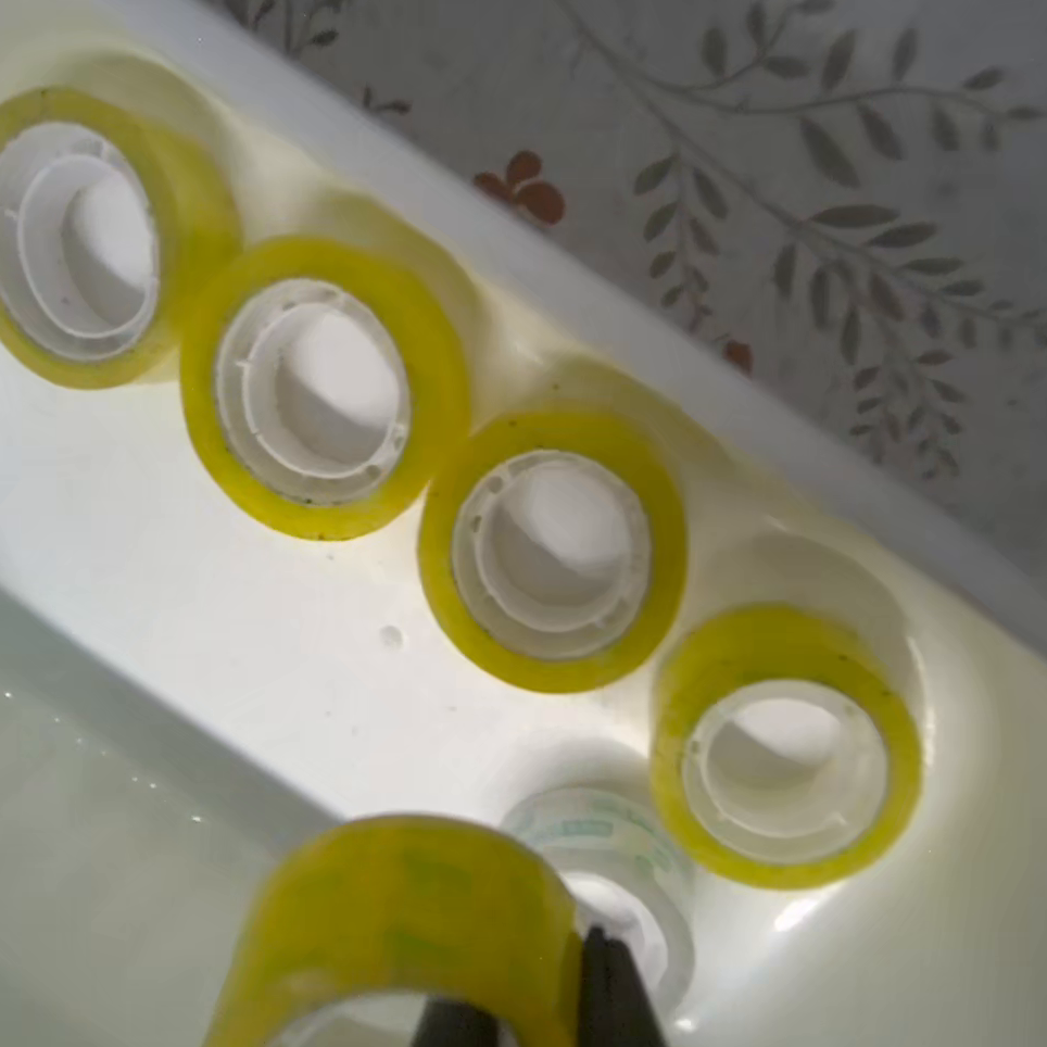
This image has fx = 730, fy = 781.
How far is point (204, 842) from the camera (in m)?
0.178
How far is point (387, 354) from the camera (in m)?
0.126
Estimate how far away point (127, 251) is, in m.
0.138
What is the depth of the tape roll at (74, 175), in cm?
12.4
